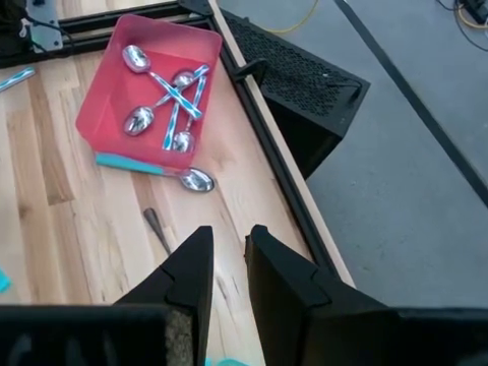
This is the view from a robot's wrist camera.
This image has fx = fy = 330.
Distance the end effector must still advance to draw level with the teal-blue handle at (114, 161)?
Along the tool axis, the teal-blue handle at (114, 161) sits beyond the tool tip by 40.9 centimetres.
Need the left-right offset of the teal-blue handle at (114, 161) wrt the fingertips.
Laterally, the teal-blue handle at (114, 161) lies away from the gripper tips by 14.5 centimetres to the left.
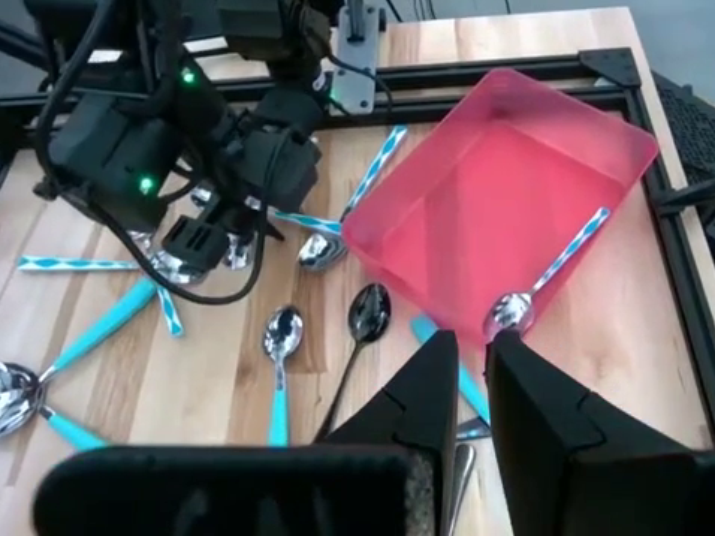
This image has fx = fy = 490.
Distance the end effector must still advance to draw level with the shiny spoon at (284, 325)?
Along the tool axis, the shiny spoon at (284, 325) sits beyond the tool tip by 30.4 centimetres.
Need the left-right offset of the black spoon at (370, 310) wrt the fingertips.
Laterally, the black spoon at (370, 310) lies away from the gripper tips by 6.1 centimetres to the left.
